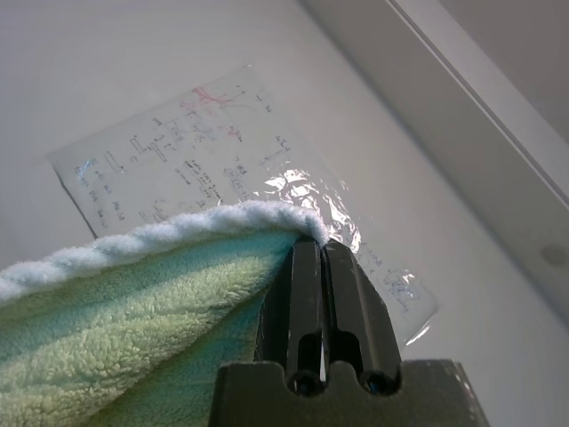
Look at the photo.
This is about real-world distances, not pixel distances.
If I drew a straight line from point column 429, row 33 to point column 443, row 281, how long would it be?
Roughly 860 mm in a straight line.
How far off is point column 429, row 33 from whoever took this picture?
Roughly 1161 mm.
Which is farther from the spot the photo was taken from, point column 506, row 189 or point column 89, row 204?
I'd go with point column 506, row 189.
